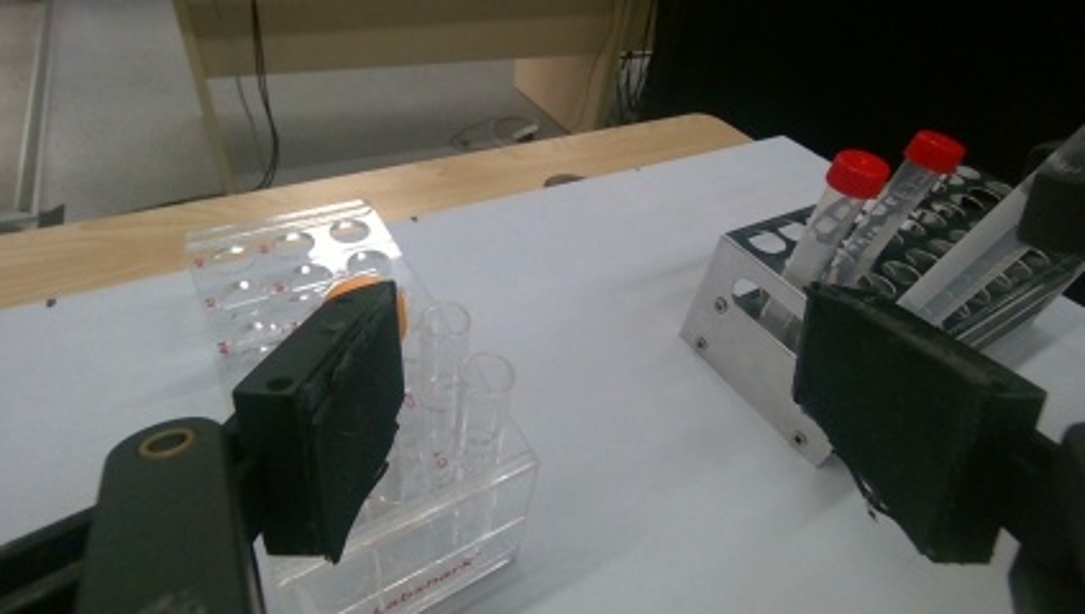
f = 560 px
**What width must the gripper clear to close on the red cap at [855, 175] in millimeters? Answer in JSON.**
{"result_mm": 21}

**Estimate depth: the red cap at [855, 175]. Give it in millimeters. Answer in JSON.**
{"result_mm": 218}

